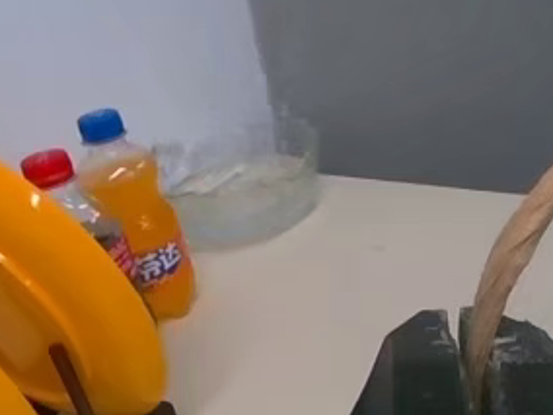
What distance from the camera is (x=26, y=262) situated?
1.243 feet

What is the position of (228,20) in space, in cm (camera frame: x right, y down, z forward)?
(-4.7, -19.2, 83.0)

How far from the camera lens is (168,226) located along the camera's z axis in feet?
1.831

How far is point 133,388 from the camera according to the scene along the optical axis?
0.414m

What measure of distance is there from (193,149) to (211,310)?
0.223m

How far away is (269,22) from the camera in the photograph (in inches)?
33.99

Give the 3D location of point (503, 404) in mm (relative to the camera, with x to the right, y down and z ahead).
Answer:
(21, 18, 68)

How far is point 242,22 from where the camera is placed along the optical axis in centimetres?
85.2

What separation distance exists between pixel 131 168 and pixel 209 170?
0.198 meters

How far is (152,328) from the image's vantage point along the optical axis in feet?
1.325

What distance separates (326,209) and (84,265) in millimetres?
345

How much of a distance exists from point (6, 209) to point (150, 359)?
103 mm

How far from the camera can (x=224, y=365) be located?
1.670 feet

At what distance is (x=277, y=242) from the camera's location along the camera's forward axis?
2.154ft

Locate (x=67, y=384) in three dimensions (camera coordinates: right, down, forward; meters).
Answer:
(-0.107, 0.092, 0.412)

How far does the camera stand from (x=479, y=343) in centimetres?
7.9
